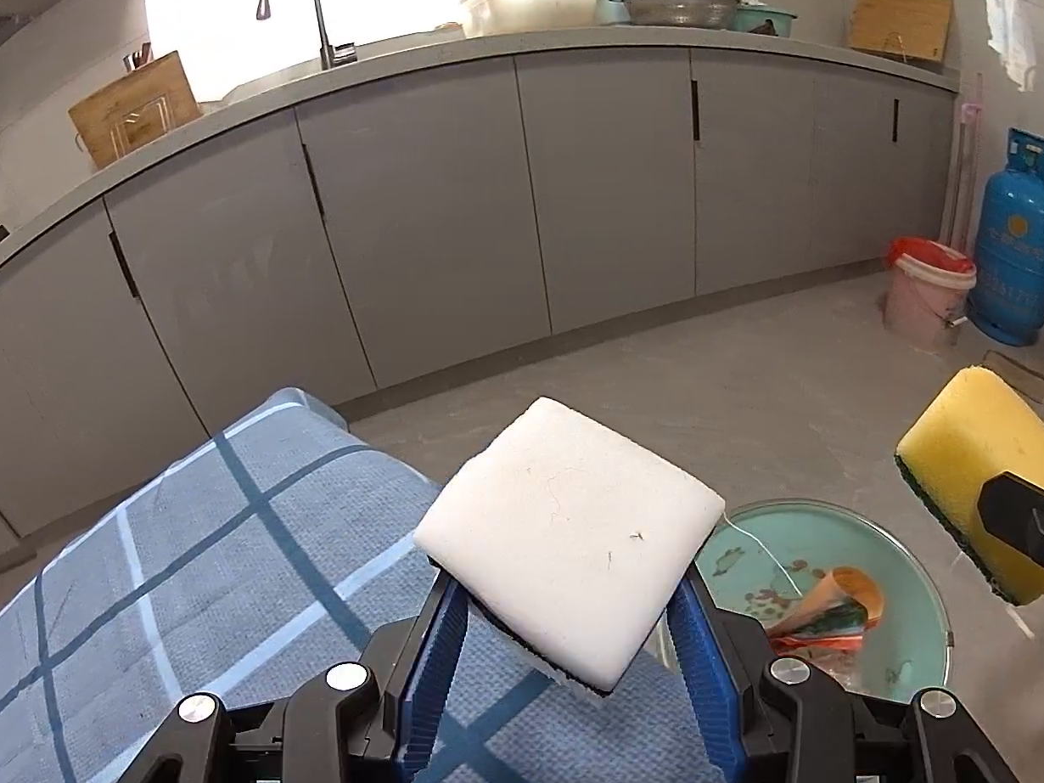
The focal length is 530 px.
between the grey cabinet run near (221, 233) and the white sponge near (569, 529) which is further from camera grey cabinet run
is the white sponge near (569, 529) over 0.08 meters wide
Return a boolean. False
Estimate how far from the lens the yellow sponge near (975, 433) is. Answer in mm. 118
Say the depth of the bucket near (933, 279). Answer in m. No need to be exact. 1.02
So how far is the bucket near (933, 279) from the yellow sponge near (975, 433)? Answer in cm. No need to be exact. 128
